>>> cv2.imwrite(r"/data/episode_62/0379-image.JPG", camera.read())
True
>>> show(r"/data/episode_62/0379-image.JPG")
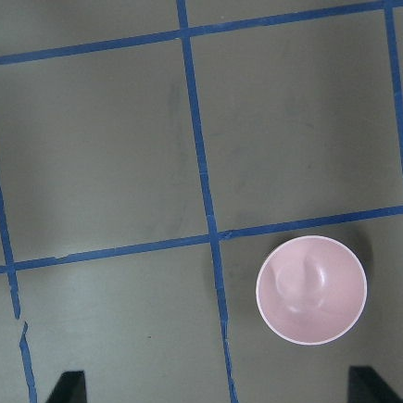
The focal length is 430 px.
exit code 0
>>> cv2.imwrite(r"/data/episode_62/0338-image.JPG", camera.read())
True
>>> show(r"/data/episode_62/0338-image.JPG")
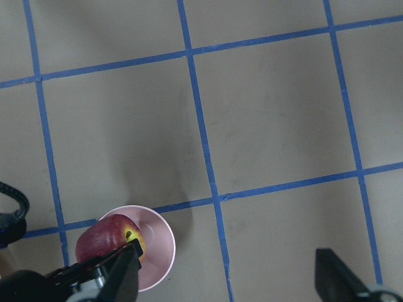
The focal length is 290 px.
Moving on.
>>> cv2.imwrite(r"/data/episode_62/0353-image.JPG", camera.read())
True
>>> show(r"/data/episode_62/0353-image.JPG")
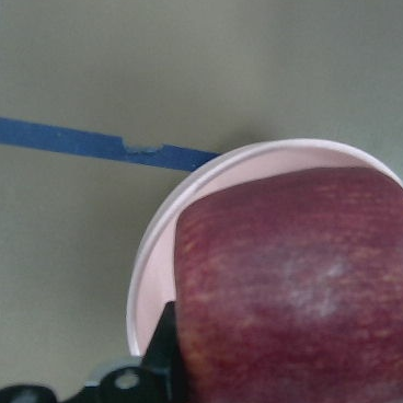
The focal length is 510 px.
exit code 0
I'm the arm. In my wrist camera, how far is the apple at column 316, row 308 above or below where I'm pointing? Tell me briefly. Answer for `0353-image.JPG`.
Looks like 2.1 cm up.
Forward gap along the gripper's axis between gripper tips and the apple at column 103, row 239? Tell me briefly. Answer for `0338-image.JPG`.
The apple at column 103, row 239: 18.2 cm.
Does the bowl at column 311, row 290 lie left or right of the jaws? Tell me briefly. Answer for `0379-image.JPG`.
Right for the bowl at column 311, row 290.
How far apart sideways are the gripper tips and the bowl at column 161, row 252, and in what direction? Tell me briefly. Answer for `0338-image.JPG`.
Just about 7.8 cm to the left.
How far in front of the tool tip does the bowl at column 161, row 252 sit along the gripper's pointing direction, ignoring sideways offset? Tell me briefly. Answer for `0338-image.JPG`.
Roughly 27.0 cm ahead of the tips.
